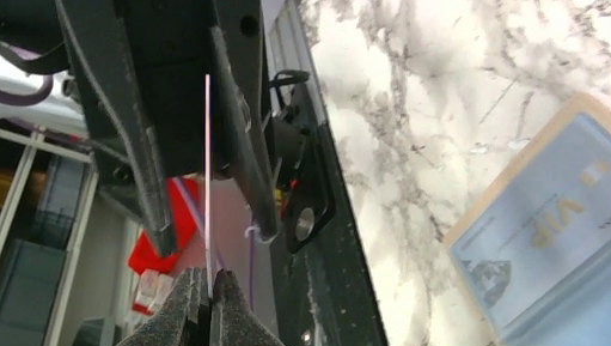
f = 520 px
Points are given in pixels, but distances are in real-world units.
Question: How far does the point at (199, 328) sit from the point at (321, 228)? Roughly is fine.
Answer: ~36 centimetres

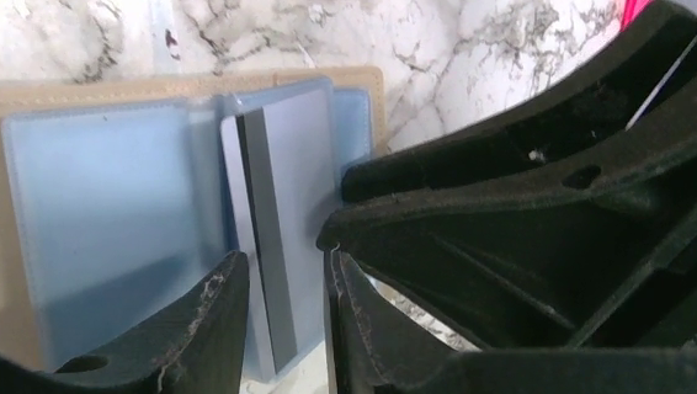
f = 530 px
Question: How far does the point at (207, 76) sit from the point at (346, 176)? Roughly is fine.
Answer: ~6 centimetres

